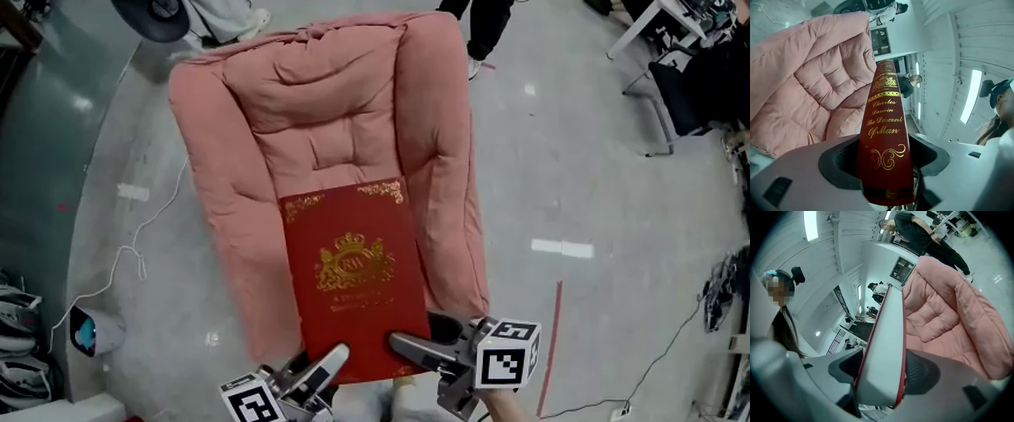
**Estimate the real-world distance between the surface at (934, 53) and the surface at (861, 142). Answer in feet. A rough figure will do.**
approximately 10 ft

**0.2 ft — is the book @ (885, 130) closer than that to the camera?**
no

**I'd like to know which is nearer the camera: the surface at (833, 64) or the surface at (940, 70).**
the surface at (833, 64)

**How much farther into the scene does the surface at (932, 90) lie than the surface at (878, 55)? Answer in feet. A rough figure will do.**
approximately 2 ft

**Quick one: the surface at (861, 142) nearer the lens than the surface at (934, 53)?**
yes

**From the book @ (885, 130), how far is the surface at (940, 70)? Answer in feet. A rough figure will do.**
approximately 10 ft

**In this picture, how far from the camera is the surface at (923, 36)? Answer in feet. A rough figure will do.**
approximately 5 ft

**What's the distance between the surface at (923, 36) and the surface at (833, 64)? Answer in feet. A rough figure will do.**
approximately 10 ft

